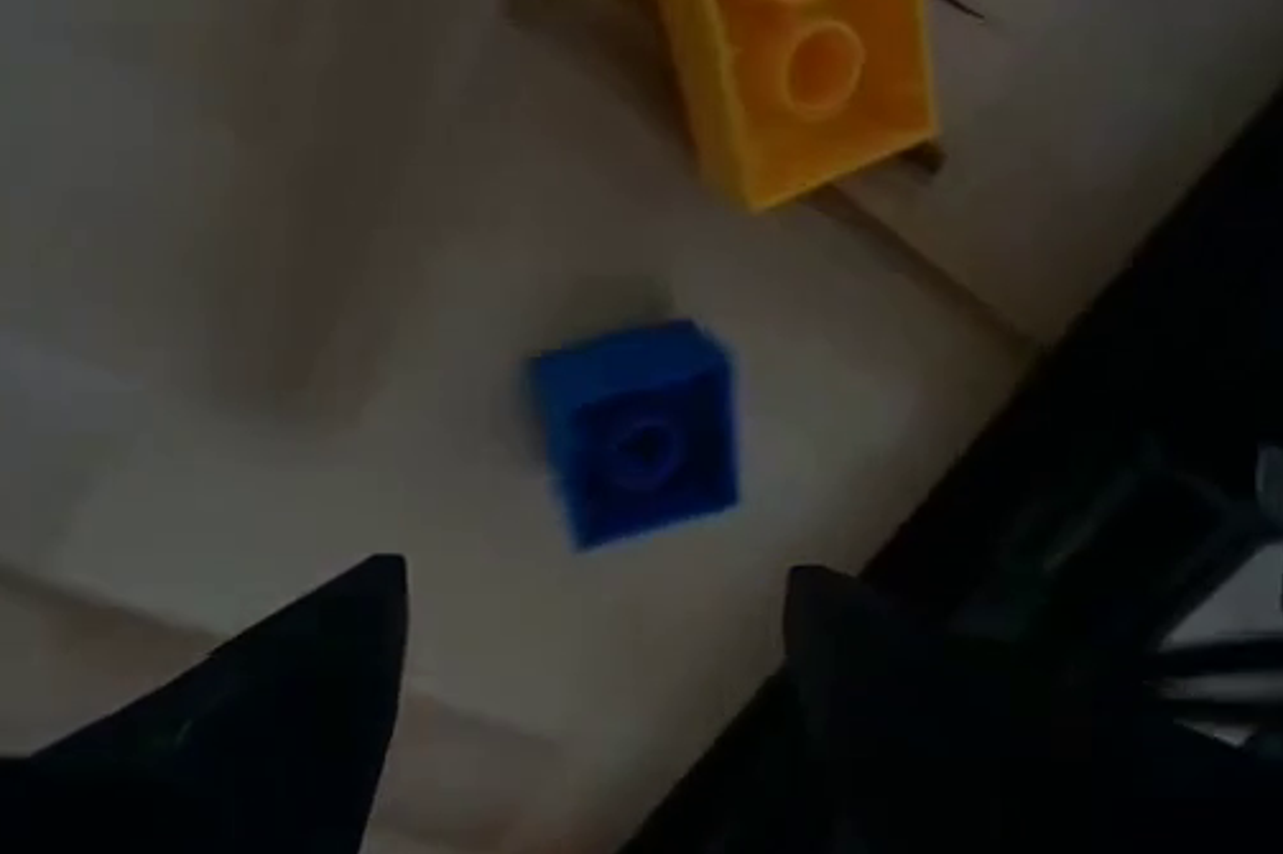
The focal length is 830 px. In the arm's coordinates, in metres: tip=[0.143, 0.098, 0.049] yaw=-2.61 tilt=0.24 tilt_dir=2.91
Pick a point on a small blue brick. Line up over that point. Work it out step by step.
Small blue brick: at (636, 398)
Where the gripper would land: (547, 433)
Gap right in the image: about 0.015 m
Gap up in the image: about 0.006 m
Image right, in the arm's axes = (cos(yaw), sin(yaw)) = (cos(-2.61), sin(-2.61)) = (-0.862, -0.507)
Image up, in the arm's axes = (-sin(yaw), cos(yaw)) = (0.507, -0.862)
Move = gap right * image right + gap up * image up = 0.015 * (-0.862, -0.507) + 0.006 * (0.507, -0.862) = (-0.010, -0.013) m
Target = tip + move = (0.143, 0.098) + (-0.010, -0.013) = (0.133, 0.085) m
Length of the move = sqrt((-0.010)^2 + (-0.013)^2) = 0.016 m
Lined up already (within 0.02 m)? 0.016 < 0.02, so yes
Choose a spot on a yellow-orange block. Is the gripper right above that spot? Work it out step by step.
Yellow-orange block: at (802, 54)
Where the gripper would land: (547, 433)
Gap right in the image: about 0.038 m
Gap up in the image: about 0.060 m
Image right, in the arm's axes = (cos(yaw), sin(yaw)) = (cos(-2.61), sin(-2.61)) = (-0.862, -0.507)
Image up, in the arm's axes = (-sin(yaw), cos(yaw)) = (0.507, -0.862)
Move = gap right * image right + gap up * image up = 0.038 * (-0.862, -0.507) + 0.060 * (0.507, -0.862) = (-0.002, -0.071) m
Target = tip + move = (0.143, 0.098) + (-0.002, -0.071) = (0.141, 0.027) m
Length of the move = sqrt((-0.002)^2 + (-0.071)^2) = 0.071 m
Lined up (within 0.02 m)? 0.071 >= 0.02, so no
